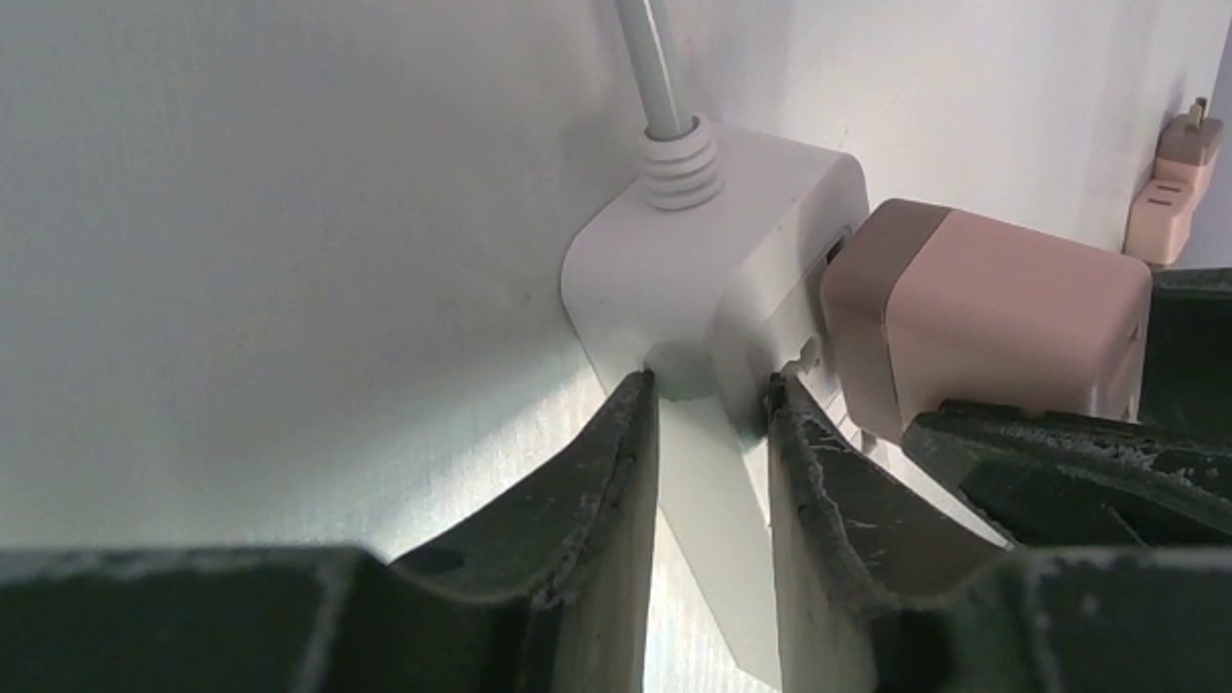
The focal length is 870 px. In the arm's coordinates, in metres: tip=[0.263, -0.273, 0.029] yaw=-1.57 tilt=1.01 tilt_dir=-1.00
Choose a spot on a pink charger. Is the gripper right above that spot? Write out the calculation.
Pink charger: at (983, 325)
Spot straight below the gripper: (713, 390)
Gap right in the picture ≈ 0.009 m
Gap up in the picture ≈ 0.021 m
Picture right, in the arm's axes = (cos(yaw), sin(yaw)) = (cos(-1.57), sin(-1.57)) = (0.001, -1.000)
Picture up, in the arm's axes = (-sin(yaw), cos(yaw)) = (1.000, 0.001)
Move = gap right · picture right + gap up · picture up = 0.009 · (0.001, -1.000) + 0.021 · (1.000, 0.001) = (0.021, -0.009) m
New position = tip + move = (0.263, -0.273) + (0.021, -0.009) = (0.284, -0.282) m
Distance to move = √(0.021² + (-0.009)²) = 0.023 m
Lined up (within 0.02 m)? 0.023 ≥ 0.02, so no
